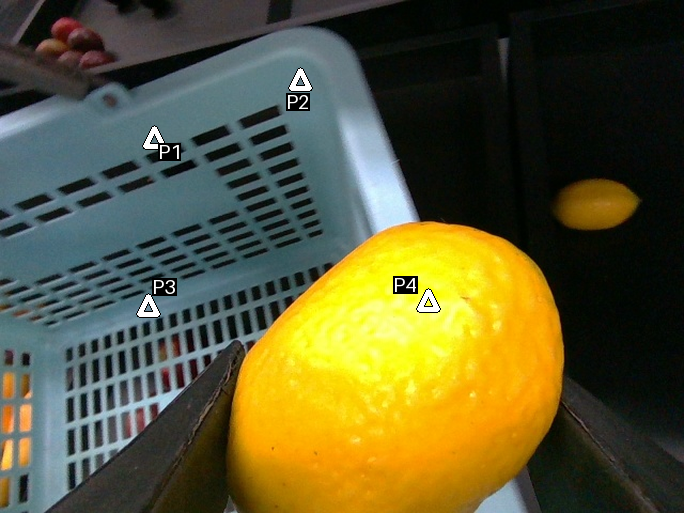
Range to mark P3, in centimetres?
Roughly 38.8 centimetres.
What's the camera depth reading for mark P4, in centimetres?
Roughly 6.8 centimetres.
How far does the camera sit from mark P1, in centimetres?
Roughly 23.5 centimetres.
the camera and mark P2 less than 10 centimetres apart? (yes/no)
No.
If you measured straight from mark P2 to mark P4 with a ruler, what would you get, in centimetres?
Roughly 18.7 centimetres.
